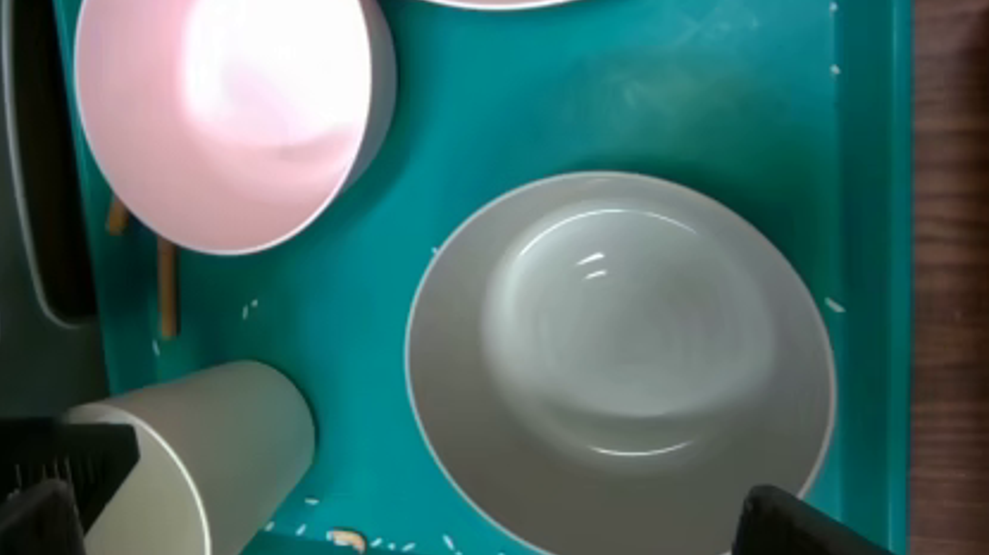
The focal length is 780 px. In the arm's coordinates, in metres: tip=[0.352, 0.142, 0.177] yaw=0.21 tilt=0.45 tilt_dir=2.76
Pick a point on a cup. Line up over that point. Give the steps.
Cup: pixel (222, 422)
Spot straight below the gripper: (608, 258)
Gap right in the picture ≈ -0.123 m
Gap up in the picture ≈ -0.060 m
Picture right, in the arm's axes = (cos(yaw), sin(yaw)) = (cos(0.21), sin(0.21)) = (0.978, 0.208)
Picture up, in the arm's axes = (-sin(yaw), cos(yaw)) = (-0.208, 0.978)
Move = gap right * picture right + gap up * picture up = -0.123 * (0.978, 0.208) + (-0.060) * (-0.208, 0.978) = (-0.108, -0.084) m
Goal = tip + move = (0.352, 0.142) + (-0.108, -0.084) = (0.244, 0.058) m
Distance to move = sqrt((-0.108)^2 + (-0.084)^2) = 0.137 m
Lined up before the move (within 0.02 m)? 0.137 >= 0.02, so no
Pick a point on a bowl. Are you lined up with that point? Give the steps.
Bowl: pixel (232, 32)
Spot straight below the gripper: (608, 258)
Gap right in the picture ≈ -0.142 m
Gap up in the picture ≈ 0.076 m
Picture right, in the arm's axes = (cos(yaw), sin(yaw)) = (cos(0.21), sin(0.21)) = (0.978, 0.208)
Picture up, in the arm's axes = (-sin(yaw), cos(yaw)) = (-0.208, 0.978)
Move = gap right * picture right + gap up * picture up = -0.142 * (0.978, 0.208) + 0.076 * (-0.208, 0.978) = (-0.155, 0.045) m
Goal = tip + move = (0.352, 0.142) + (-0.155, 0.045) = (0.197, 0.187) m
Distance to move = sqrt((-0.155)^2 + 0.045^2) = 0.161 m
Lined up (within 0.02 m)? 0.161 >= 0.02, so no
